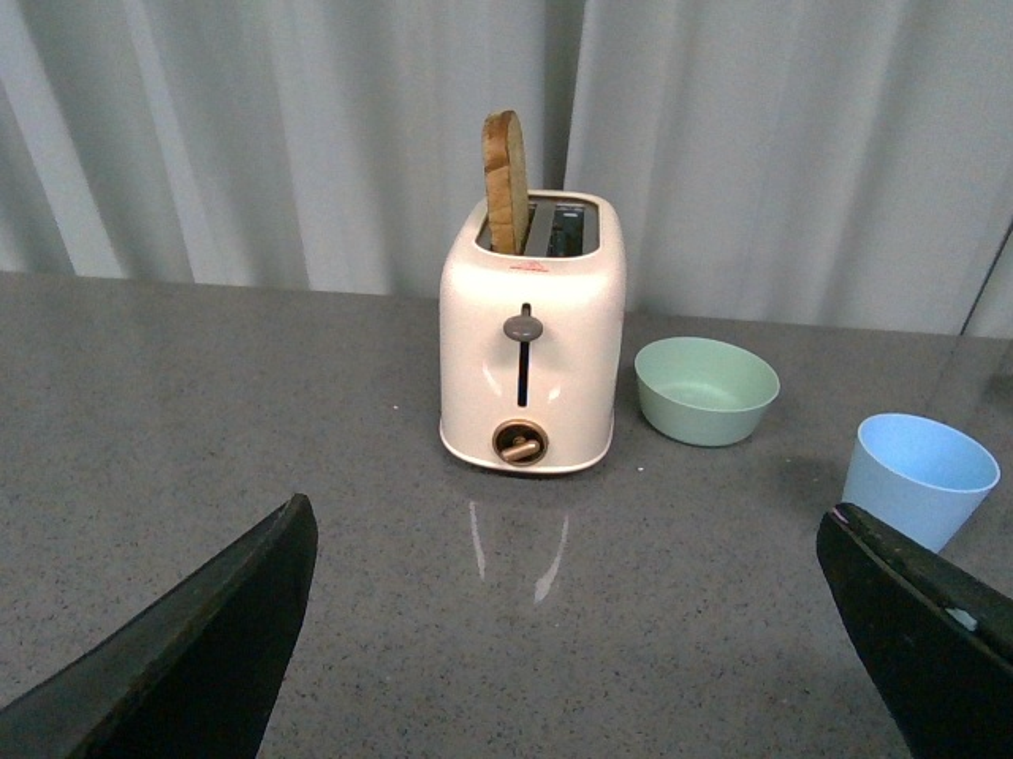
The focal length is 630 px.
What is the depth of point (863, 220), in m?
0.664
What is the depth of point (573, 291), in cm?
39.6
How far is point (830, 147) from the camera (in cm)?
62.6
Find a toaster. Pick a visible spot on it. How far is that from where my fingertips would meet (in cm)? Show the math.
Where the fingertips would meet: at (561, 521), depth: about 10.2 cm
Toaster: at (532, 320), depth: about 38.7 cm
Forward = object depth - fingertip depth = 38.7 - 10.2 = 28.5 cm
Right of the fingertips: about 0.7 cm
Down from the fingertips: about -6.3 cm
Distance = sqrt(forward^2 + right^2 + down^2) = sqrt(28.5^2 + 0.7^2 + (-6.3)^2) = 29.2 cm
